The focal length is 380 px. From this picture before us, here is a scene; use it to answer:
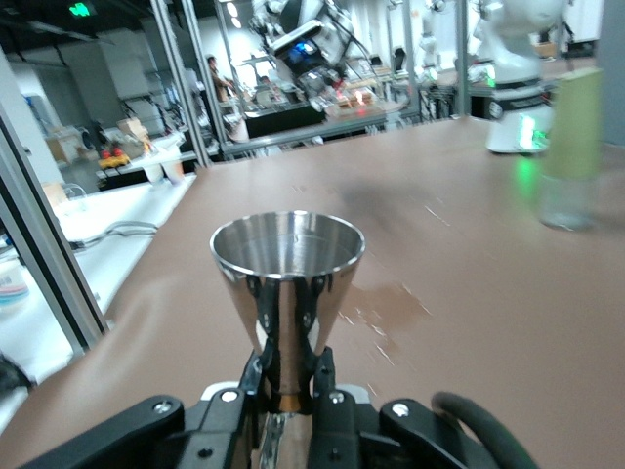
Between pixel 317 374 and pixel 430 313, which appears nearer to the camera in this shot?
pixel 317 374

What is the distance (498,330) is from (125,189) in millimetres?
1557

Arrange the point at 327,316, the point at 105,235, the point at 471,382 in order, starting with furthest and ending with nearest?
the point at 105,235 → the point at 471,382 → the point at 327,316

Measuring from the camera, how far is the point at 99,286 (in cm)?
74.3

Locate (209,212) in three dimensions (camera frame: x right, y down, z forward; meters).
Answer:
(-0.291, -0.071, 1.038)

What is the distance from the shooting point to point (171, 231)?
955 millimetres

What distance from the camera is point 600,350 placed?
37.9 cm

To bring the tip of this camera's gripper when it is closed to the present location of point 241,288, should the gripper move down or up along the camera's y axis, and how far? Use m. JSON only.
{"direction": "up", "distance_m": 0.048}

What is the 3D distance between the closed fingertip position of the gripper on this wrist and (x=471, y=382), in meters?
0.28

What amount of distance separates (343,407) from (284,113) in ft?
7.31

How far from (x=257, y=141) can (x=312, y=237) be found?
2121mm

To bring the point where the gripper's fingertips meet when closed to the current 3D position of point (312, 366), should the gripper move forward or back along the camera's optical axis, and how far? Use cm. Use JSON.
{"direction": "back", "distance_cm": 3.7}

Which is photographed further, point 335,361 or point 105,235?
point 105,235

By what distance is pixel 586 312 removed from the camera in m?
0.43

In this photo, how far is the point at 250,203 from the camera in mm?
1047

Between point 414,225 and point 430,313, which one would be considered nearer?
point 430,313

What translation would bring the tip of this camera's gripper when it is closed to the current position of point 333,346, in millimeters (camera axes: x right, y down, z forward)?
(32, 68, 292)

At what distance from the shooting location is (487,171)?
94.1 centimetres

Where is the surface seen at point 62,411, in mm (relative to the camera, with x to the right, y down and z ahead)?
(-291, 199, 431)

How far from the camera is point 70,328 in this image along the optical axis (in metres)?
0.51

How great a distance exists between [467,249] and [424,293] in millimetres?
142

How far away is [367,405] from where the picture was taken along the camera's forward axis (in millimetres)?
122

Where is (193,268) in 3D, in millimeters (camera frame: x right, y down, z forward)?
(-234, 57, 727)

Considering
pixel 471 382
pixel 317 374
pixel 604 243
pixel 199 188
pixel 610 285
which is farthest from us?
pixel 199 188

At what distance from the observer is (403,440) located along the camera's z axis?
3.99 inches

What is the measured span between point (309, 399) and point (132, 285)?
665 mm

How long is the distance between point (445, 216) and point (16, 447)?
71.5 centimetres
